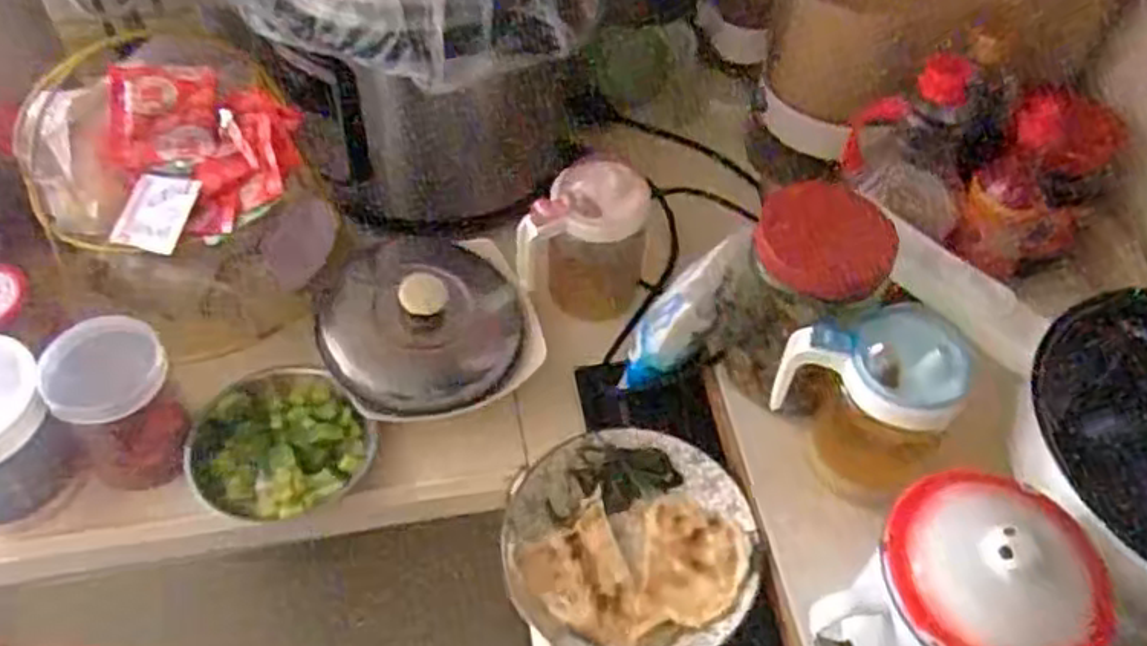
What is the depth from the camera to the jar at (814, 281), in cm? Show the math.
Edge pixels: (713, 354), (879, 208)
Actual span across the line of sight ~ 16.3 cm
Apparent span = sqrt((879 - 713)**2 + (354 - 208)**2) = 221 px
Focal length ~ 920 px
Depth = focal length * actual span / apparent span = 920 * 16.3 / 221 = 67.9 cm
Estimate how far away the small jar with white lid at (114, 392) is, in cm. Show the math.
Edge pixels: (115, 314), (115, 488)
Actual span across the line of sight ~ 12.7 cm
Apparent span = 488 - 314 = 174 px
Depth = focal length * actual span / apparent span = 920 * 12.7 / 174 = 67.1 cm
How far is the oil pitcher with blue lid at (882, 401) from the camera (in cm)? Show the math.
Edge pixels: (768, 400), (967, 400)
Actual span across the line of sight ~ 13.9 cm
Apparent span = 967 - 768 = 199 px
Depth = focal length * actual span / apparent span = 920 * 13.9 / 199 = 64.3 cm
